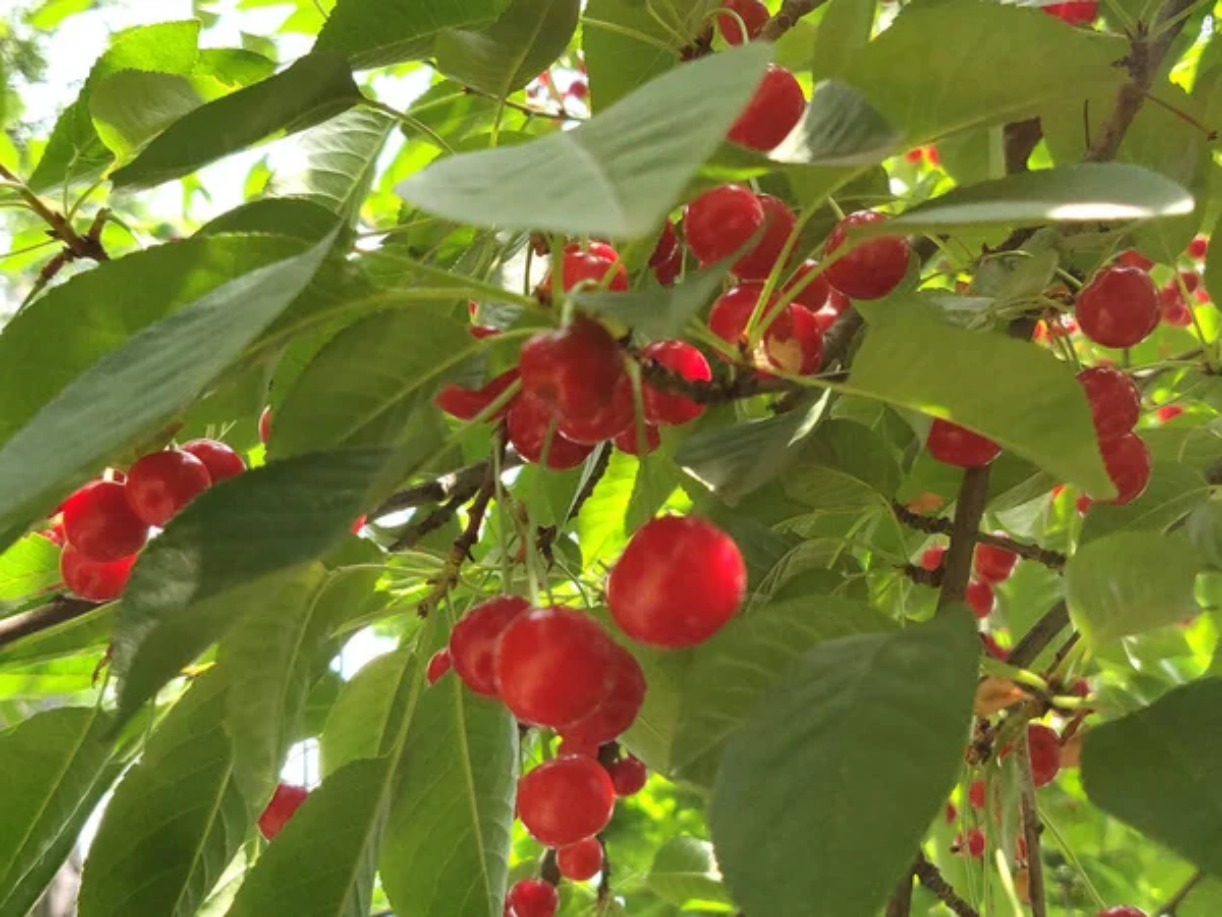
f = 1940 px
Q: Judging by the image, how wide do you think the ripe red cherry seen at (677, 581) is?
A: 1.9 centimetres.
